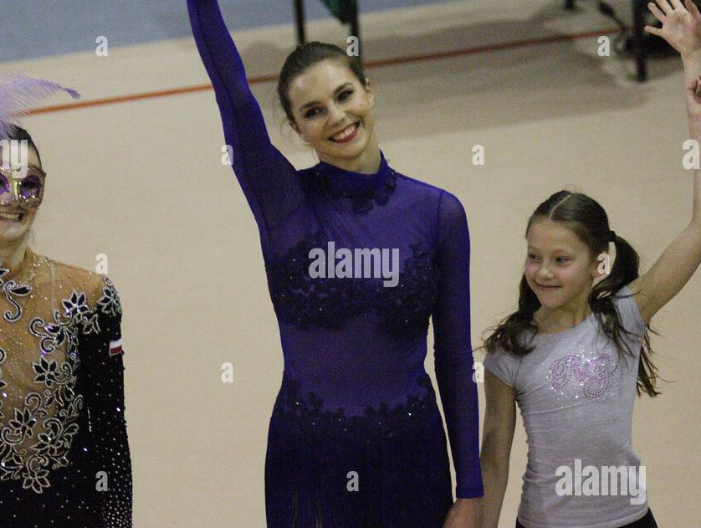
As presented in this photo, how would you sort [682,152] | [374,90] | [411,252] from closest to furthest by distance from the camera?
[411,252]
[682,152]
[374,90]

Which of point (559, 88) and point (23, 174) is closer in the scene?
point (23, 174)

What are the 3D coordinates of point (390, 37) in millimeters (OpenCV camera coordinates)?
(211, -1205, 14932)

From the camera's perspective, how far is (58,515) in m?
5.05

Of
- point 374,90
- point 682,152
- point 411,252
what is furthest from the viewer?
point 374,90

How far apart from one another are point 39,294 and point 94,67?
9753 millimetres

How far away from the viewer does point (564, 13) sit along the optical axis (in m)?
14.9

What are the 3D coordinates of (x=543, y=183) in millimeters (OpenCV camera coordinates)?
(766, -319, 11161)

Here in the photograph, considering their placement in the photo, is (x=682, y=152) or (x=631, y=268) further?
(x=682, y=152)

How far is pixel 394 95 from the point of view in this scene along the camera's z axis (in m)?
13.3

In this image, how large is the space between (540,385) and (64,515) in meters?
0.91

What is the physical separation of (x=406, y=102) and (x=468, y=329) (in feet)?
26.3

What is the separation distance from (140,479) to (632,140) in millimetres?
4003

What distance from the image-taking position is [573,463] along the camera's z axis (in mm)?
5178

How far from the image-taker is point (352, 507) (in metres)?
5.10

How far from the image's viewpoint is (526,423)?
530 cm

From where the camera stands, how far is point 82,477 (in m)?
5.07

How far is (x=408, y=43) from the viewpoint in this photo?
14.7m

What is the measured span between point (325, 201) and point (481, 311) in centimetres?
454

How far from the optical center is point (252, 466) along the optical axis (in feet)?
27.2

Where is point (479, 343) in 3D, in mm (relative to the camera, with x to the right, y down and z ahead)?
(424, 261, 9208)

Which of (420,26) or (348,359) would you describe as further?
(420,26)

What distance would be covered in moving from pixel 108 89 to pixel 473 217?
363cm
